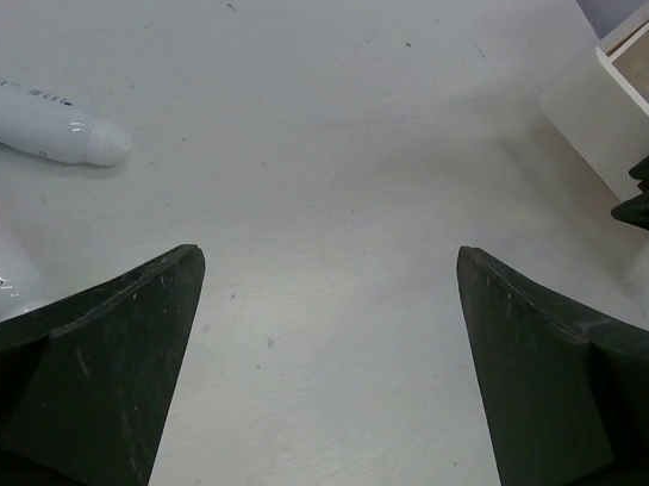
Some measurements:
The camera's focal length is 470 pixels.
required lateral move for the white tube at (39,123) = left
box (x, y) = (605,105)
